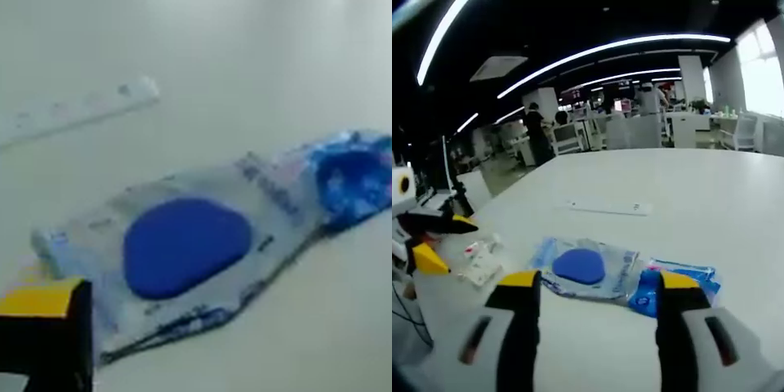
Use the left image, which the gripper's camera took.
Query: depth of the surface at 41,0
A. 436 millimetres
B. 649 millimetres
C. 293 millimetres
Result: B
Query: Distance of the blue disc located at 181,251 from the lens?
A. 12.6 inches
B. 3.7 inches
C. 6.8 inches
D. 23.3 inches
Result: A
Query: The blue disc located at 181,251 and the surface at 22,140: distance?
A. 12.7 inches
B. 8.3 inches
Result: B
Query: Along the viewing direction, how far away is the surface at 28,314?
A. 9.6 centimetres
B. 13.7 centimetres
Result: A
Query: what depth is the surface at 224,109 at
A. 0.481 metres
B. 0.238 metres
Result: A
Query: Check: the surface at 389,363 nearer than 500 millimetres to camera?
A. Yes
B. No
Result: A
